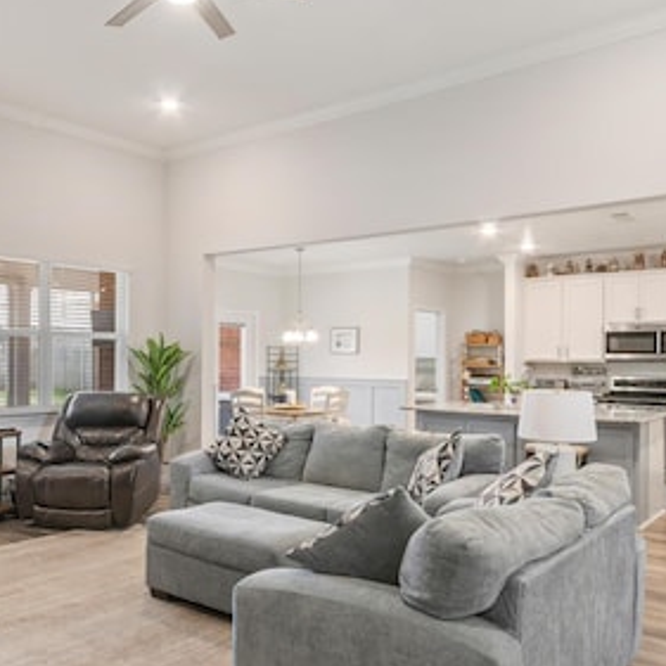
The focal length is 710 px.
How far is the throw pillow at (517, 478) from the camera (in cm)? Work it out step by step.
Edges: (480, 505), (552, 452)
Physical size ~ 34.8 cm
Size in the image = sqrt((552 - 480)**2 + (505 - 452)**2) = 89 px
Distance = focal length * physical size / size in the image = 710 * 34.8 / 89 = 277.6 cm
